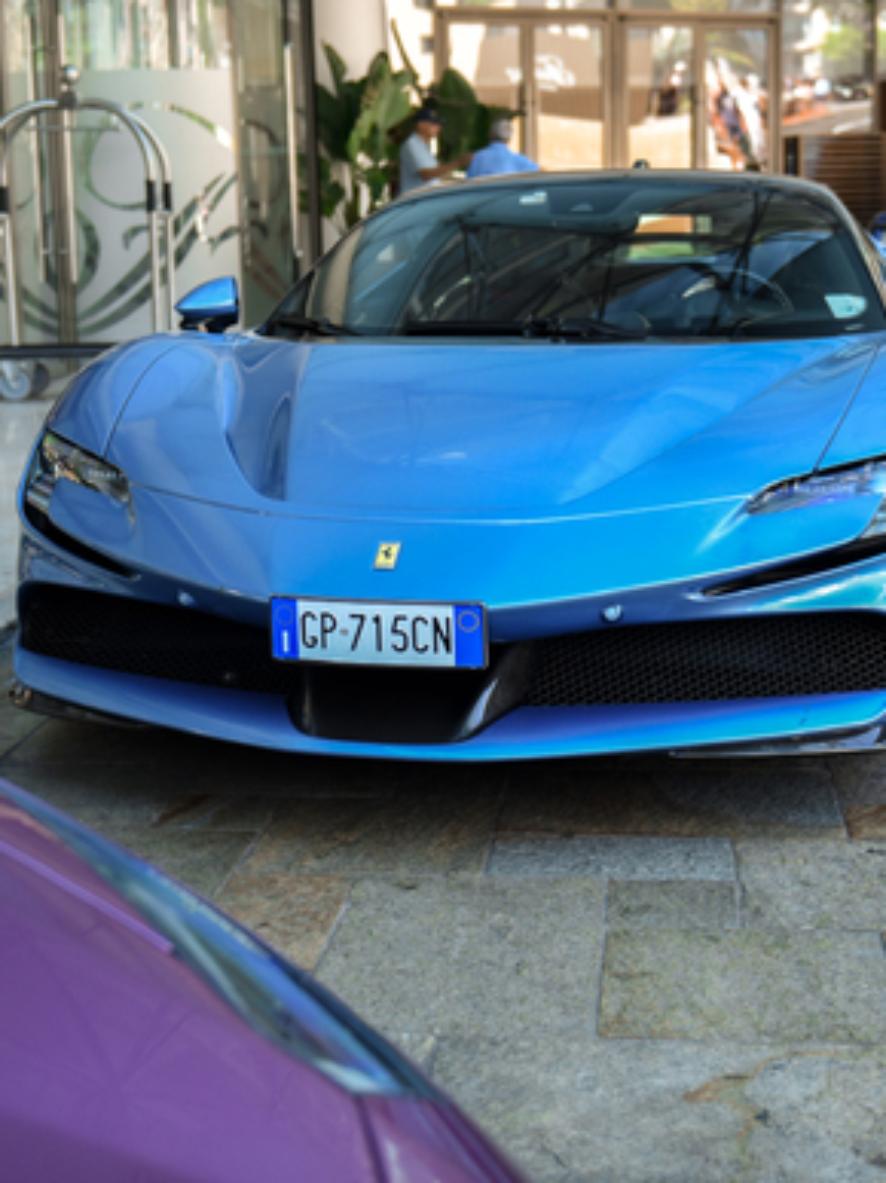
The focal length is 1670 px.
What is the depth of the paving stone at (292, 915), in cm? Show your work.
Endpoints: (230, 878), (334, 931)
Real span ≈ 17.7 cm
Span in pixels = √((334 − 230)² + (931 − 878)²) = 117 px
Depth = focal length × real span ÷ span in pixels = 1670 × 17.7 ÷ 117 = 252.6 cm
